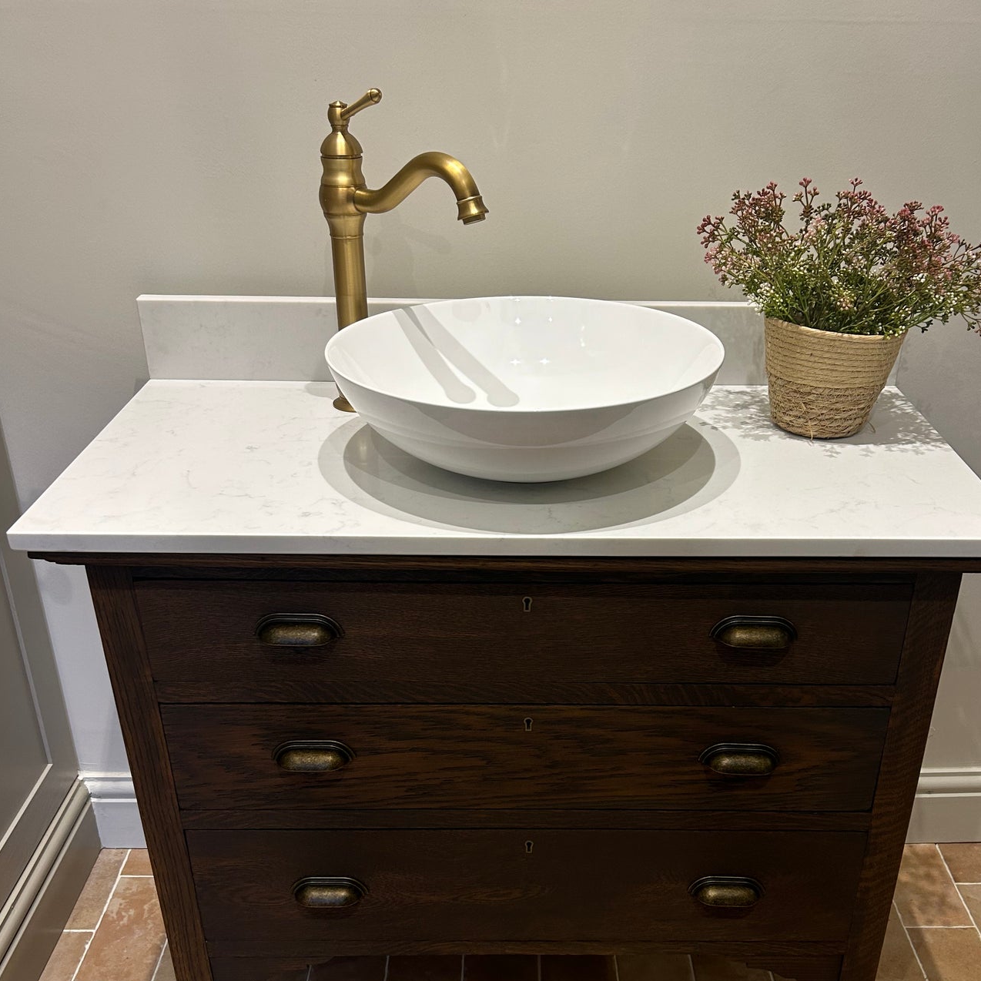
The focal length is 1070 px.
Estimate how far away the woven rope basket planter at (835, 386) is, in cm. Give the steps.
Endpoints: (764, 337), (905, 337)
Actual span ≈ 17.0 cm
Span in pixels = 905 - 764 = 141 px
Depth = focal length × actual span / span in pixels = 1070 × 17.0 / 141 = 129.0 cm
